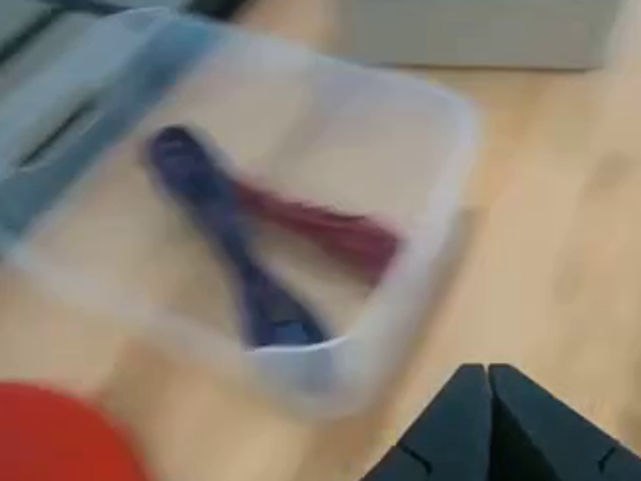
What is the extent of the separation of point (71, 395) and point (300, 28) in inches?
11.49

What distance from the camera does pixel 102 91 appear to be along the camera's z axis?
350 mm

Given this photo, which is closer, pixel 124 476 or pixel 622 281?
pixel 124 476

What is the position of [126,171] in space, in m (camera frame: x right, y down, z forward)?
(-0.108, -0.038, 0.390)

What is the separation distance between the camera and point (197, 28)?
0.452m

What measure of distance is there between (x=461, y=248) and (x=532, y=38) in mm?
148

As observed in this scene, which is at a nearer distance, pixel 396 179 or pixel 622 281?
pixel 622 281

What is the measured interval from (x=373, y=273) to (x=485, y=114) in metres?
0.139

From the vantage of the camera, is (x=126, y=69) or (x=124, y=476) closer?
(x=124, y=476)

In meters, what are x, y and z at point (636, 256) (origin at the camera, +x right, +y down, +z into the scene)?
(0.161, 0.007, 0.304)

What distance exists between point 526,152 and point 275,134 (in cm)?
15.0

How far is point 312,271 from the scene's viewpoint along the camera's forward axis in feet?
1.063

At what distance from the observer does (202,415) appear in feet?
0.943

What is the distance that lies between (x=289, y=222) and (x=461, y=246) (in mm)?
89

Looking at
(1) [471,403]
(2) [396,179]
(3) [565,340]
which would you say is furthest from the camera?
(2) [396,179]

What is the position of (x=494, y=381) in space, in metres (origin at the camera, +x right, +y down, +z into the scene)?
(0.027, 0.022, 0.094)

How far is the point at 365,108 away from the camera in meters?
0.400

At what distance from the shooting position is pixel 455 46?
394 millimetres

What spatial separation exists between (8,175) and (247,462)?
0.171 meters

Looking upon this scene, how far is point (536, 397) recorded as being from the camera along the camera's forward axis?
85mm

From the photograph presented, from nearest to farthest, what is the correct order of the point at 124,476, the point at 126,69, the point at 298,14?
the point at 124,476, the point at 126,69, the point at 298,14

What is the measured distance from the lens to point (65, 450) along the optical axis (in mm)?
261

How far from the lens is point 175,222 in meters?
0.360
